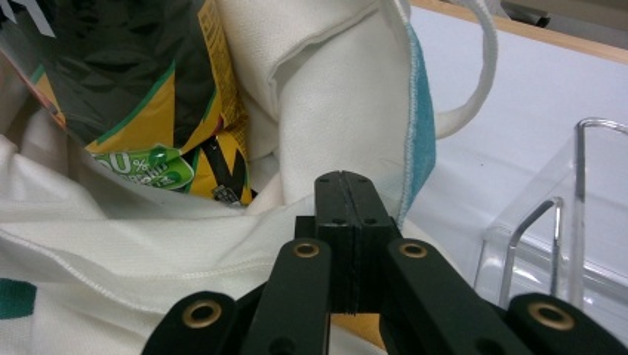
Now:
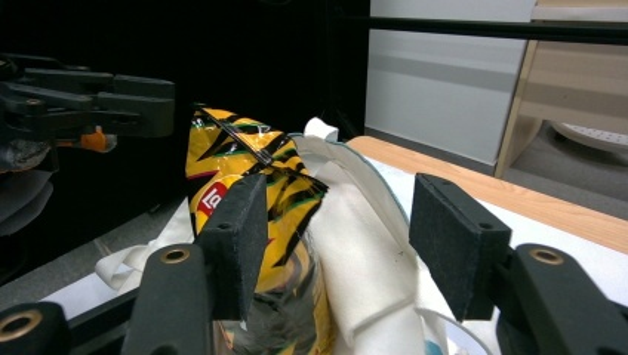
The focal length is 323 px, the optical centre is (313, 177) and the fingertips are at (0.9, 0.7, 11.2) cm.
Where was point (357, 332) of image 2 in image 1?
[285, 76]
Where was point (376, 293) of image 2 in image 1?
[308, 9]
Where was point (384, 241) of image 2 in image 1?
out of view
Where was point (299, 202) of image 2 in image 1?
out of view
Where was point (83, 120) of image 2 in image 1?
out of view
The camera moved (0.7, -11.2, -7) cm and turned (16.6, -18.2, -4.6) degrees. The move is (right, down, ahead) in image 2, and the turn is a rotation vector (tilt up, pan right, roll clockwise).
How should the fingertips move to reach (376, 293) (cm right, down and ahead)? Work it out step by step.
In image 1: (308, 9)
Lens distortion: small
Corrected for the turn = (308, 9) rotated by (-16.6, 18.2, 4.6) degrees = (419, 114)
Disparity in y = 114 - 293 = -179 px
Pixels from centre = 114 - 177 = -63 px
Depth = (focal length × move down - pixels from centre × move ahead) / disparity = (323 × (-11.2) - (-63) × (-7)) / (-179) = (-3617.6 - 441) / (-179) = -4058.6 / (-179) = 22.7 cm
Right of the camera = (x - centre x) × depth / focal length = (376 - 313) × 22.7 / 323 = 4.4 cm
Down from the camera = (y - centre y) × depth / focal length = (293 - 177) × 22.7 / 323 = 8.2 cm
Offset = (right, down, depth) - fingertips = (4.4, 8.2, 22.7) - (0.9, 0.7, 11.2) = (3.5, 7.5, 11.5) cm
Would closing now pinch that exact spot? no
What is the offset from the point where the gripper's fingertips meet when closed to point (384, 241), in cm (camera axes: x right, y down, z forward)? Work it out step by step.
In image 1: out of view, so can't triangulate
Estimated depth ≈ 23.7 cm
Right of the camera = (x - centre x) × depth / focal length = (384 - 313) × 23.7 / 323 = 5.2 cm
Down from the camera = (y - centre y) × depth / focal length = (241 - 177) × 23.7 / 323 = 4.7 cm
Offset = (right, down, depth) - fingertips = (5.2, 4.7, 23.7) - (0.9, 0.7, 11.2) = (4.3, 4.0, 12.5) cm
Would closing now pinch that exact spot? no
